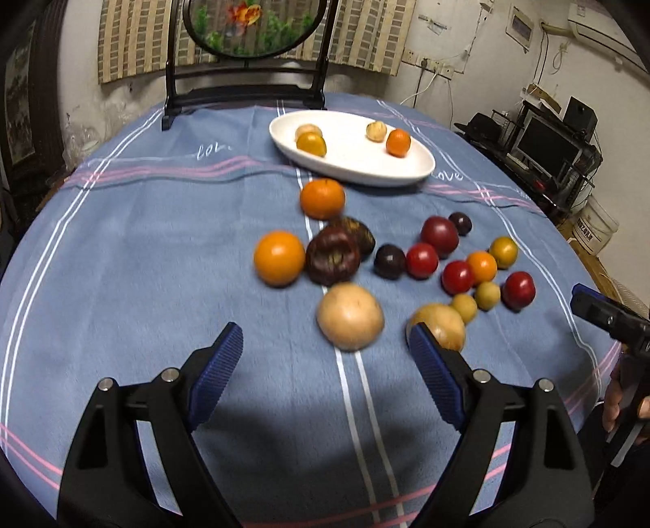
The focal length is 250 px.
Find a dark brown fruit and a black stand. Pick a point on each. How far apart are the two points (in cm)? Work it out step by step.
Dark brown fruit: pixel (332, 261), depth ≈ 18.1 cm
Black stand: pixel (312, 96), depth ≈ 49.2 cm
Gap across the image ≈ 37.8 cm
Depth gap = 49.2 − 18.1 = 31.1 cm
Straight-line distance = √(gap across the image² + depth gap²) = √(37.8² + 31.1²) = 48.9 cm
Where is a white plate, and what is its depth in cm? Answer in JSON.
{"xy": [353, 158], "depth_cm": 34.3}
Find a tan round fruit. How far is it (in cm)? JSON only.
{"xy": [445, 323], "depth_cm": 14.8}
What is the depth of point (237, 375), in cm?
13.2
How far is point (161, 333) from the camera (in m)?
0.14
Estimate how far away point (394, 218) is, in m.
0.27
